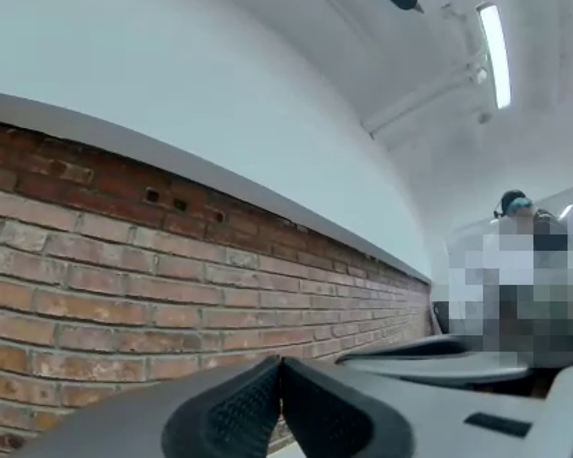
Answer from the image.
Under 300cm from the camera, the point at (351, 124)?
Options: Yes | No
Yes
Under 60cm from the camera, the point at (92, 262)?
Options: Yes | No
Yes
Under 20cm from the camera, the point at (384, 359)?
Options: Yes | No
Yes
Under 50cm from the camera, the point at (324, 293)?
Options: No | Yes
No
